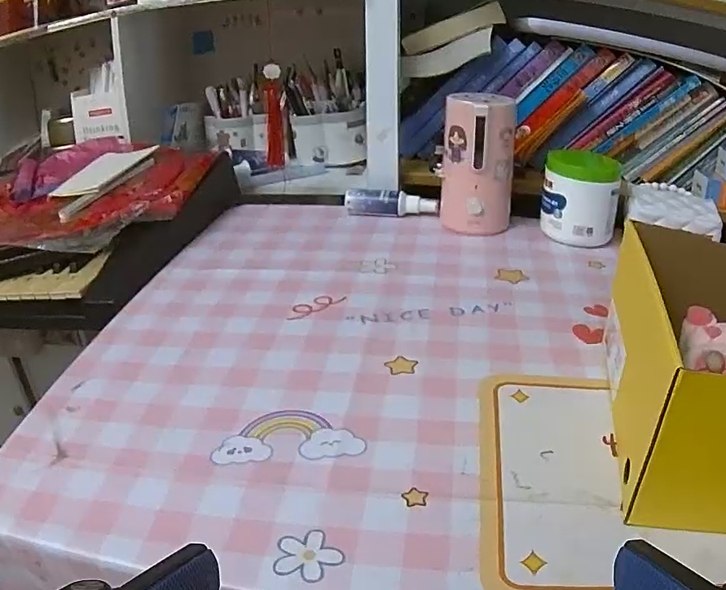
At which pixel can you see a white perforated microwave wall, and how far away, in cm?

I can't find the white perforated microwave wall in this picture.

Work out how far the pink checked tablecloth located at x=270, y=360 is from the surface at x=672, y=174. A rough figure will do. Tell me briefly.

Somewhere around 65cm.

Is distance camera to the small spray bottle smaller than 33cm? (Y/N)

N.

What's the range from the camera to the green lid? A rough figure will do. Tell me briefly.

The green lid sits about 71cm away.

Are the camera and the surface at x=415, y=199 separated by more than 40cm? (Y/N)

Y.

